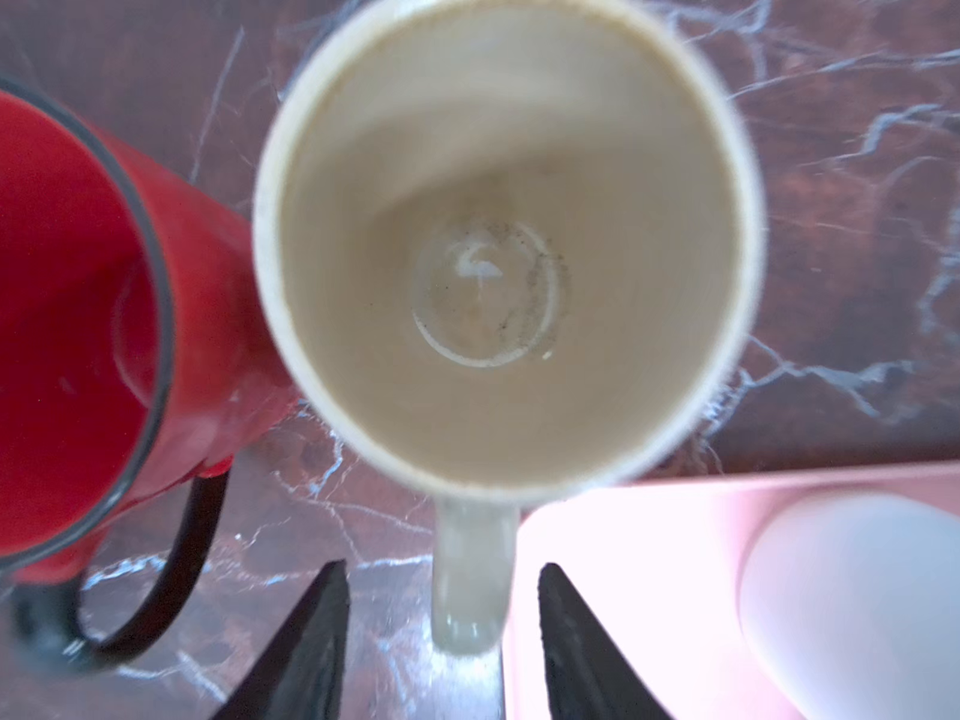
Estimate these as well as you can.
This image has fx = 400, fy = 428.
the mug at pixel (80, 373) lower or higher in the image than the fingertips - higher
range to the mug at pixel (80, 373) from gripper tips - 14.0 centimetres
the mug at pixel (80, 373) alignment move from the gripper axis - left by 12.4 centimetres and up by 2.2 centimetres
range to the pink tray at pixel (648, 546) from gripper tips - 10.0 centimetres
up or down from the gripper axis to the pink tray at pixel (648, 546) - down
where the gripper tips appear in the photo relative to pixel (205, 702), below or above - above
